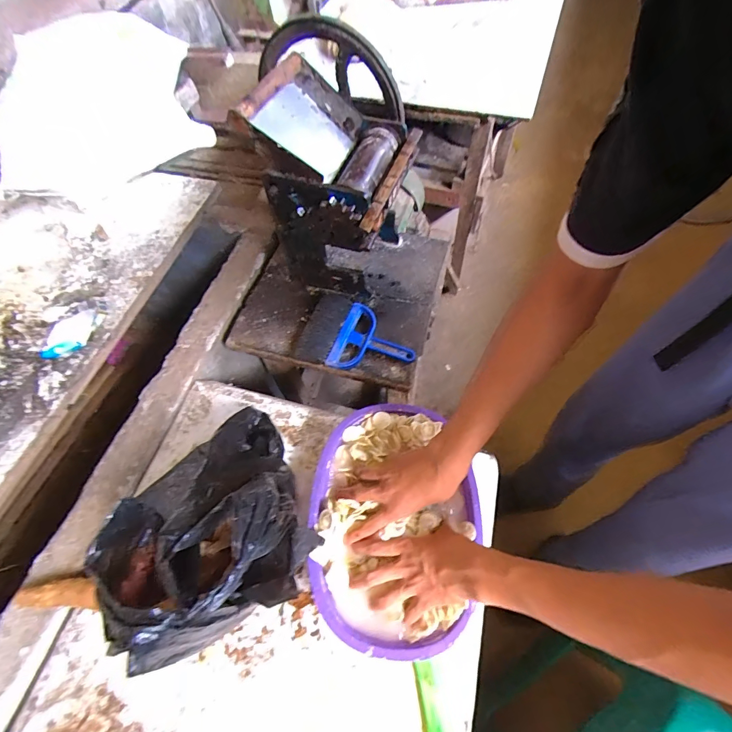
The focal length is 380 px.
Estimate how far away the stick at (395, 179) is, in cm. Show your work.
Edges: (417, 128), (366, 232)
Real size parallel to the image plane ≈ 17.2 cm
Size in pixels = √((417 − 366)² + (232 − 128)²) = 116 px
Distance = focal length × real size ÷ size in pixels = 380 × 17.2 ÷ 116 = 56.3 cm
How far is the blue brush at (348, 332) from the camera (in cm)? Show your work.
Edges: (309, 320), (415, 361)
Real size parallel to the image plane ≈ 20.3 cm
Size in pixels = √((415 − 309)² + (361 − 320)²) = 114 px
Distance = focal length × real size ÷ size in pixels = 380 × 20.3 ÷ 114 = 67.7 cm
